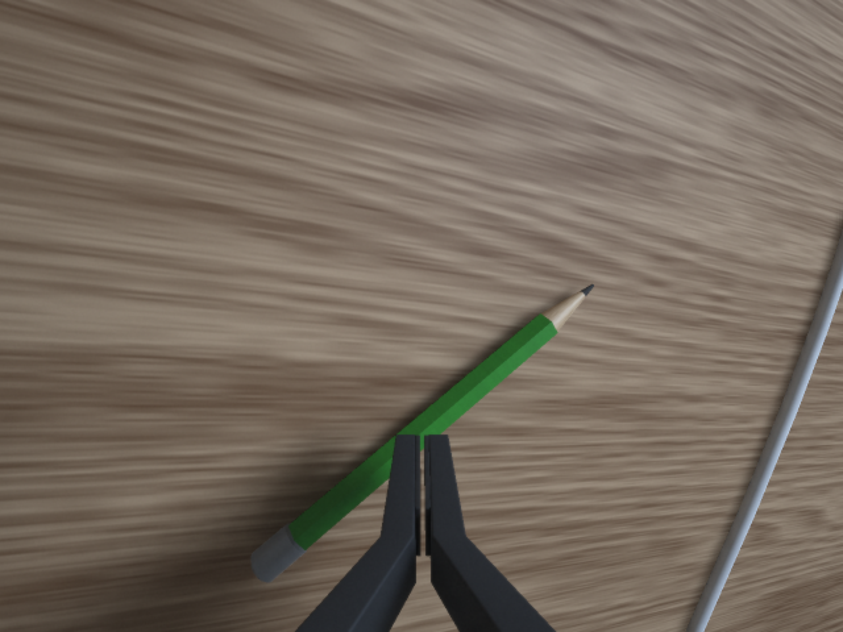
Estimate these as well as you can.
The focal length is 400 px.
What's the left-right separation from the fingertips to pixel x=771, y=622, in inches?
8.7 in to the right, roughly.
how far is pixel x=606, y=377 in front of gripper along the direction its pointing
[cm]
5.5 cm more.
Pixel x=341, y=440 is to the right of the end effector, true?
no
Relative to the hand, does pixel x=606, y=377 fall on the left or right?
Right, I think.
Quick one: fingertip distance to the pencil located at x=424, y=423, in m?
The fingertips are 0.021 m from the pencil located at x=424, y=423.
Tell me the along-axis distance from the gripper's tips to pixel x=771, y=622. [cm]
3.9 cm.
